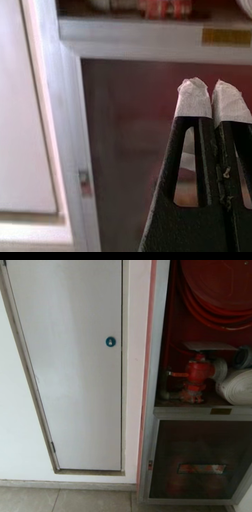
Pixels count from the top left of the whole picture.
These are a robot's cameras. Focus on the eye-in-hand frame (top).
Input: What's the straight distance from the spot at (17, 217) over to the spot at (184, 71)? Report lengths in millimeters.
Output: approx. 904 millimeters
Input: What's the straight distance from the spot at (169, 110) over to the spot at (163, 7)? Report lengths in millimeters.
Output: approx. 216 millimeters
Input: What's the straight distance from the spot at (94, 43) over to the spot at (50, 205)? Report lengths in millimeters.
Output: approx. 766 millimeters
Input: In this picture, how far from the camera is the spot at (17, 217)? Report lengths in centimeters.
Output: approx. 135.8 centimeters
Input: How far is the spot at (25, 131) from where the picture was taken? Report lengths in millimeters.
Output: approx. 1152 millimeters
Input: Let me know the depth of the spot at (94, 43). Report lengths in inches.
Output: approx. 28.3 inches
